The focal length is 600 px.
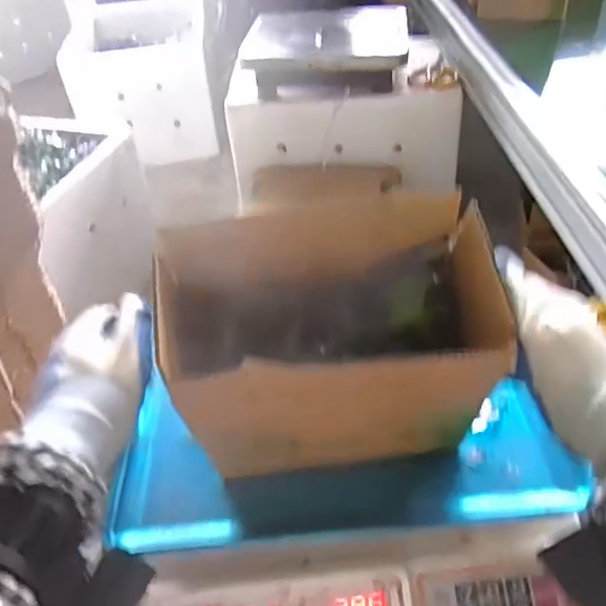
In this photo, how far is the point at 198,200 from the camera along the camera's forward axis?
172.5 cm

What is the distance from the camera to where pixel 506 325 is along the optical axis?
1.024 ft

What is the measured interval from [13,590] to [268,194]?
1134 mm

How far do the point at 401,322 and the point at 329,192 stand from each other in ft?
3.31

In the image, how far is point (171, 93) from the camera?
169.4 cm

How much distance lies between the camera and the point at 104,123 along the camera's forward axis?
5.488 ft

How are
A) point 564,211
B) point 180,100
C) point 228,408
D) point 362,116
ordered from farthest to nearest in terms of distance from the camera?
point 180,100 → point 362,116 → point 564,211 → point 228,408

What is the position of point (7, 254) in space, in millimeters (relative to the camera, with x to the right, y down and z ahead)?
(-293, -48, 609)

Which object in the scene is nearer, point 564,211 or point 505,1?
point 564,211

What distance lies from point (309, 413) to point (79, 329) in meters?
0.15

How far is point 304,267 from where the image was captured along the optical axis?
40.1 cm

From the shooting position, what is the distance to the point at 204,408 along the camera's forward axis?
33.3 cm

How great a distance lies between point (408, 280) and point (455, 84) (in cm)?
103.4

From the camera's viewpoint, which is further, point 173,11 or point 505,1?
point 173,11

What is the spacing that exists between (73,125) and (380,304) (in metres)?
1.49

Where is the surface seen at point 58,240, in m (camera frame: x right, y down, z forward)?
(-0.412, -0.105, 1.028)

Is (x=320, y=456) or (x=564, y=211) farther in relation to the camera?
(x=564, y=211)

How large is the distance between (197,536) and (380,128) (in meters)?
1.07

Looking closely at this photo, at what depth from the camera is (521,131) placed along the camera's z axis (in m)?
0.93

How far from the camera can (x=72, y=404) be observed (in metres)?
0.31

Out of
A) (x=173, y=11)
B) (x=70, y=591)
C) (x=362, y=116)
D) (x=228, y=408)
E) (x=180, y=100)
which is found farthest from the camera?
(x=173, y=11)

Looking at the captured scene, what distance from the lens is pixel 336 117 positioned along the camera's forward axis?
128.1 centimetres

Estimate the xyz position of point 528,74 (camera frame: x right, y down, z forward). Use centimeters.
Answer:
(54.2, -54.7, 142.8)
